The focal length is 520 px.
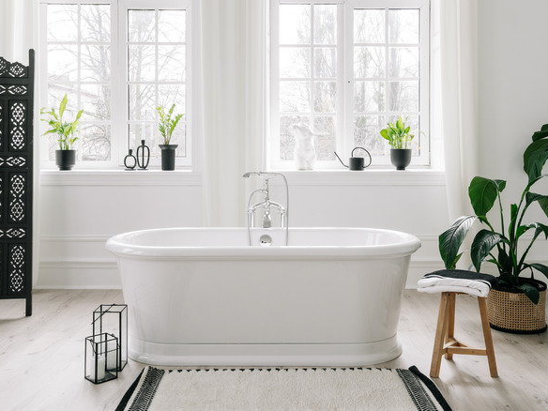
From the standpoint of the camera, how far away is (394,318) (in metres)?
2.45

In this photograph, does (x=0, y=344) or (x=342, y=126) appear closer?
(x=0, y=344)

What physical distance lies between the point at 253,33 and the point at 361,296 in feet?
6.94

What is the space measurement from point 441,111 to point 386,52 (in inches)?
25.8

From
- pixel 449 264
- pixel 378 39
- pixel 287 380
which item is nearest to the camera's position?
pixel 287 380

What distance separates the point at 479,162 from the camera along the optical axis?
3.70 m

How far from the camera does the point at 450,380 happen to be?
2202 millimetres

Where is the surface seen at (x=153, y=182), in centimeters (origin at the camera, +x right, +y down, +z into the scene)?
(-88, -17, 381)

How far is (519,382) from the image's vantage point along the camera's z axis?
217 centimetres

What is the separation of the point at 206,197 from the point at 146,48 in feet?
4.38

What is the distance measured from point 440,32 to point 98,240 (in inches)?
112

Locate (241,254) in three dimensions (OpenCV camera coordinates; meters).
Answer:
(-0.14, 0.22, 2.31)

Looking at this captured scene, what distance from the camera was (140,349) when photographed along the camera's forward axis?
2.47m

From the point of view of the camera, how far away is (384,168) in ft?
13.2

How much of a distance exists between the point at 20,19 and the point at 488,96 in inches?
131

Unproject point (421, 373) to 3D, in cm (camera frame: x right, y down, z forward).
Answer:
(64, 72, 222)

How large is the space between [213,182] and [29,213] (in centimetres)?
117

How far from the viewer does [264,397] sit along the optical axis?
80.1 inches

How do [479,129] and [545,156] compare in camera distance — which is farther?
[479,129]

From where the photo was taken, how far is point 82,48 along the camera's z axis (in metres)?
4.05

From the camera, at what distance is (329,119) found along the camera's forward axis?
4076 mm

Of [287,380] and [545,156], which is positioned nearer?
[287,380]

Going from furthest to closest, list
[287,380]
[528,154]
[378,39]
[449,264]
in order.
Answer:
[378,39]
[528,154]
[449,264]
[287,380]
